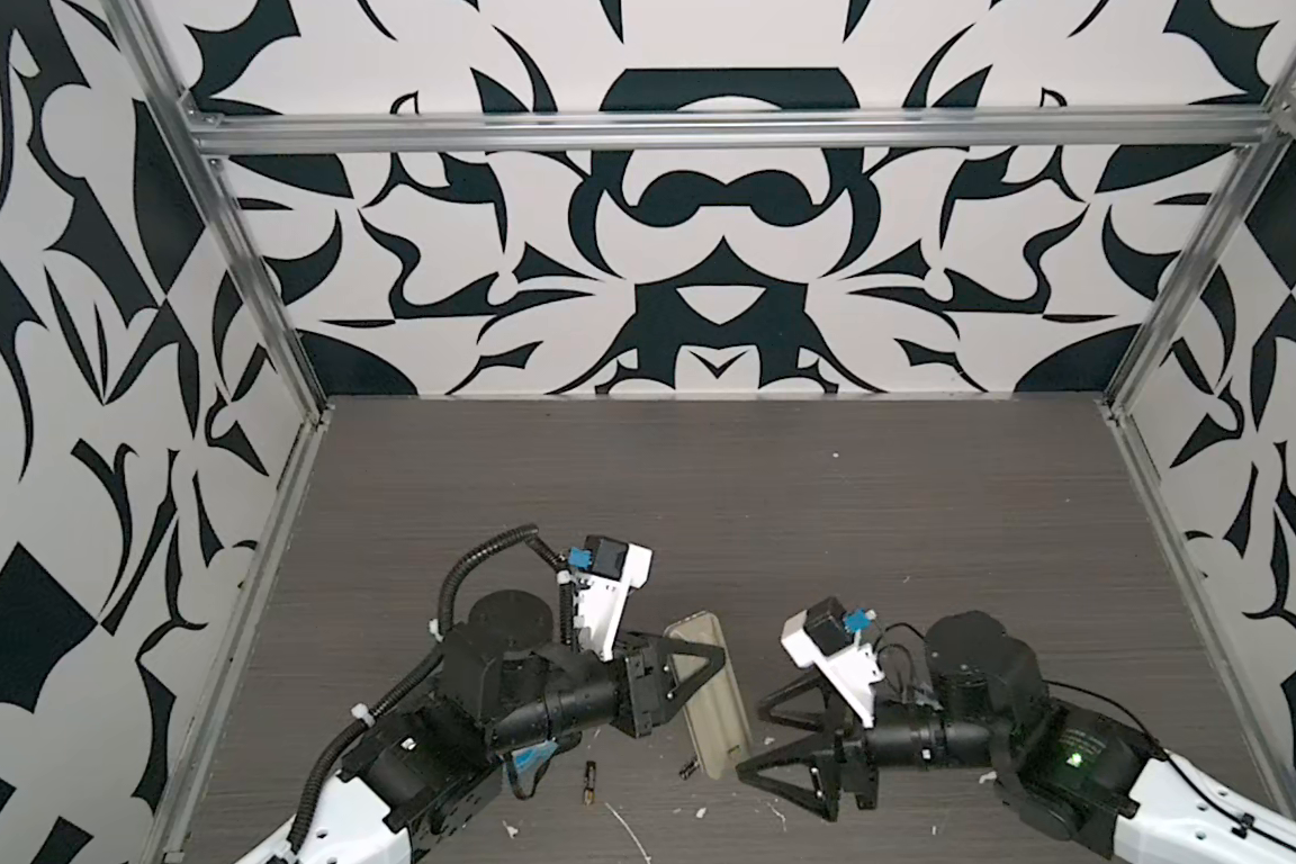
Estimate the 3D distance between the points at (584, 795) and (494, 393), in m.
0.631
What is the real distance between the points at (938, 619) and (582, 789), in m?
0.451
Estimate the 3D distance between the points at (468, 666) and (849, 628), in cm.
27.2
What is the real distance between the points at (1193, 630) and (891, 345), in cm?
52.2
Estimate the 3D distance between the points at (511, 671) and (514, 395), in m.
0.778
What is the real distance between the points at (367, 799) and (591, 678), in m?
0.171
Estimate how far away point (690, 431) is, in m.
1.233
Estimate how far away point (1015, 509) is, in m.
1.131
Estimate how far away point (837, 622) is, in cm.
61.7
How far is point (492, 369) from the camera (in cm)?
122.7
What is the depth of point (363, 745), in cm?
54.6
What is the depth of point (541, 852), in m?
0.844
